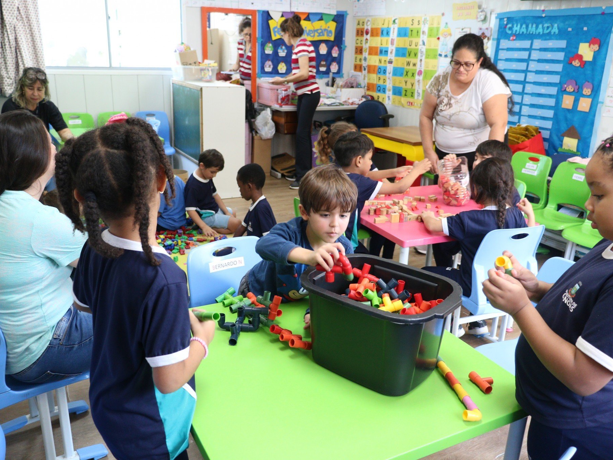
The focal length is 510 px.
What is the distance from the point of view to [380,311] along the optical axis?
3.36ft

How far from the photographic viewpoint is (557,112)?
13.5ft

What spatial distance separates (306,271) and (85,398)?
1455 mm

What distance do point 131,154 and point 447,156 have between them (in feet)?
7.46

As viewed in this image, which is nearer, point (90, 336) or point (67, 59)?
point (90, 336)

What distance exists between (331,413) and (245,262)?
91cm

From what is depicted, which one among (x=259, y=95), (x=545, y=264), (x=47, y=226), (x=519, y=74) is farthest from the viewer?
(x=259, y=95)

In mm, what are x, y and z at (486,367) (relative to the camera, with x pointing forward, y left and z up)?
(1255, -438, -334)

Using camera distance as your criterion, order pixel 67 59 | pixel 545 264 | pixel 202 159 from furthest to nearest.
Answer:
pixel 67 59, pixel 202 159, pixel 545 264

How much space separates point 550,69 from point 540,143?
1.92ft

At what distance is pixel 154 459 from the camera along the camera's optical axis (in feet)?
3.55

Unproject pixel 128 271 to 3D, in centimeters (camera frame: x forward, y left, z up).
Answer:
(95, 33, -8)

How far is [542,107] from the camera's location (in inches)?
167

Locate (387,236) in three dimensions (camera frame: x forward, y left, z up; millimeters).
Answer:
(2398, -377, -32)

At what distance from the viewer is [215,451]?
0.95 metres

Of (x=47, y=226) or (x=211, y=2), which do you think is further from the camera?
(x=211, y=2)

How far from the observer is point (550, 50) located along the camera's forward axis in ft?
13.4

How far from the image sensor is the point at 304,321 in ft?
4.64

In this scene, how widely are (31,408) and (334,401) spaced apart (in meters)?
1.47

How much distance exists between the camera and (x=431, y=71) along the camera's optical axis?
5.46 meters

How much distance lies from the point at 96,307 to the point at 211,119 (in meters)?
4.00

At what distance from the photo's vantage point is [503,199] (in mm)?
2324
